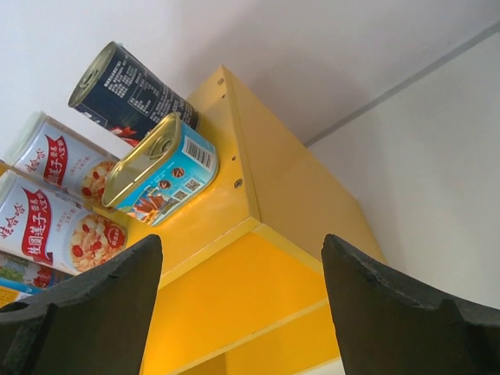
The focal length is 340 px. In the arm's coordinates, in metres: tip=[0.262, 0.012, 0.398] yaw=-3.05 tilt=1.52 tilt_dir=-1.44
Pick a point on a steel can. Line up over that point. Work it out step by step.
Steel can: pixel (172, 165)
Spot straight below the gripper: (463, 362)
Offset right in the image ≈ -0.086 m
Offset up in the image ≈ 0.103 m
Image right, in the arm's axes = (cos(yaw), sin(yaw)) = (cos(-3.05), sin(-3.05)) = (-0.996, -0.091)
Image up, in the arm's axes = (-sin(yaw), cos(yaw)) = (0.091, -0.996)
Move = offset right × image right + offset up × image up = -0.086 × (-0.996, -0.091) + 0.103 × (0.091, -0.996) = (0.095, -0.095) m
Goal = tip + move = (0.262, 0.012) + (0.095, -0.095) = (0.357, -0.083) m
Length of the move = √(0.095² + (-0.095)²) = 0.134 m
Lined up before the move (within 0.02 m)? 0.134 ≥ 0.02, so no
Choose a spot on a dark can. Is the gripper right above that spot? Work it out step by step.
Dark can: pixel (118, 93)
Spot straight below the gripper: (463, 362)
Offset right in the image ≈ -0.121 m
Offset up in the image ≈ 0.180 m
Image right, in the arm's axes = (cos(yaw), sin(yaw)) = (cos(-3.05), sin(-3.05)) = (-0.996, -0.091)
Image up, in the arm's axes = (-sin(yaw), cos(yaw)) = (0.091, -0.996)
Move = offset right × image right + offset up × image up = -0.121 × (-0.996, -0.091) + 0.180 × (0.091, -0.996) = (0.137, -0.168) m
Goal = tip + move = (0.262, 0.012) + (0.137, -0.168) = (0.399, -0.156) m
Length of the move = √(0.137² + (-0.168)²) = 0.217 m
Lined up (within 0.02 m)? 0.217 ≥ 0.02, so no
